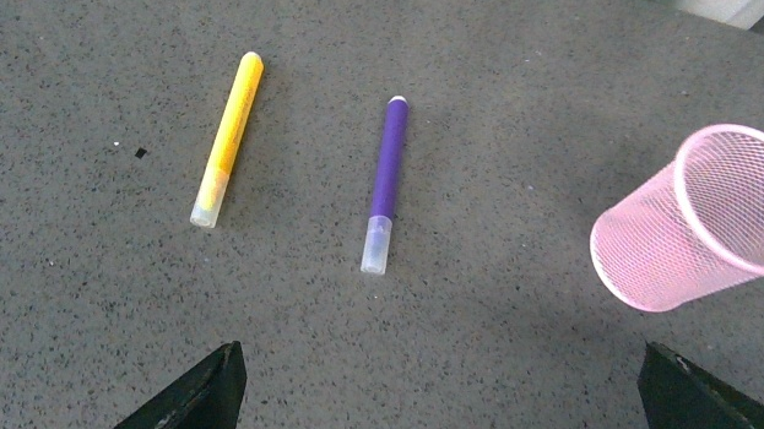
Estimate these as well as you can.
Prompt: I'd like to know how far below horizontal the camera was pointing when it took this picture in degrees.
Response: 62°.

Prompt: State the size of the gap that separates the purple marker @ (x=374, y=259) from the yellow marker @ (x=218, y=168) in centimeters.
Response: 9 cm.

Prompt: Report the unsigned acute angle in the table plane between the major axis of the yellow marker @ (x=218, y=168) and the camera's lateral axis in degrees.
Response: 80°.

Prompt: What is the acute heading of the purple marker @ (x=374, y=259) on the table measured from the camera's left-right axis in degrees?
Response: 82°.

